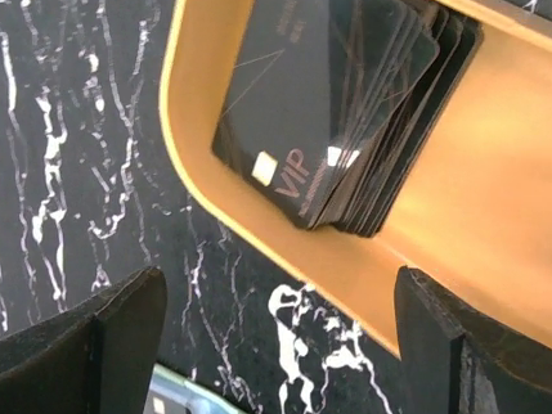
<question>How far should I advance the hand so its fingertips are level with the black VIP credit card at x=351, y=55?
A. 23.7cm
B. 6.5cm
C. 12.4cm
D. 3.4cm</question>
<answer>B</answer>
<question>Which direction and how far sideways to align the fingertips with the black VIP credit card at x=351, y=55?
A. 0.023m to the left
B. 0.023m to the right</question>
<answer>B</answer>
